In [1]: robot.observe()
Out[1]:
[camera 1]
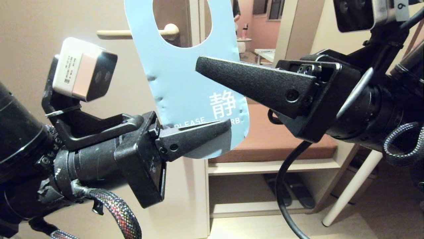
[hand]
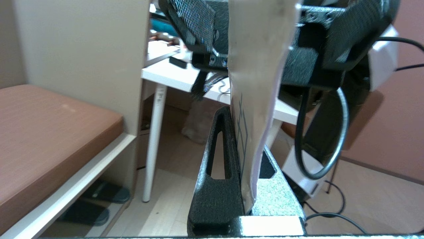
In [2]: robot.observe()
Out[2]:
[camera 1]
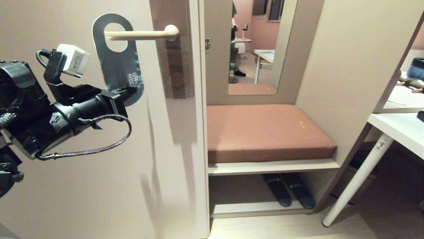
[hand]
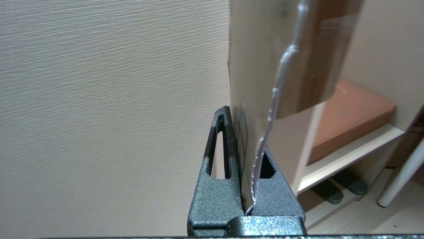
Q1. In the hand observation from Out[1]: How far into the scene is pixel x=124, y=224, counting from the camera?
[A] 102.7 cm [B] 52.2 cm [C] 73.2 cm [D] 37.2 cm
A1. A

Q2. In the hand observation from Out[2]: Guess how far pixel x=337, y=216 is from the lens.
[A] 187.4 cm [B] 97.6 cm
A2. B

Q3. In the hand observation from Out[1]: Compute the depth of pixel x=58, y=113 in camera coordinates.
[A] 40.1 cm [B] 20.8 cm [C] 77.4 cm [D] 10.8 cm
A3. C

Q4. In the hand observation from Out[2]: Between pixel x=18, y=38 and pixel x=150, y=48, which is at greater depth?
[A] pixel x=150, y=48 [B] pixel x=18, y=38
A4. A

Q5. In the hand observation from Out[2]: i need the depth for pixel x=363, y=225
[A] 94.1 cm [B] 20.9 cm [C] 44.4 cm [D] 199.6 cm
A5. A

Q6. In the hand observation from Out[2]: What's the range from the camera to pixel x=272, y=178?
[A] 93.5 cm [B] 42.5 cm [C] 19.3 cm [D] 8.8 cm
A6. D

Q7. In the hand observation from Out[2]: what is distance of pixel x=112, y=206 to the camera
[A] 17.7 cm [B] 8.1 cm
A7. A

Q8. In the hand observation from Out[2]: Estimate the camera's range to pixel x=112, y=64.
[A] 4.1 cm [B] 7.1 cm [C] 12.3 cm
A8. C

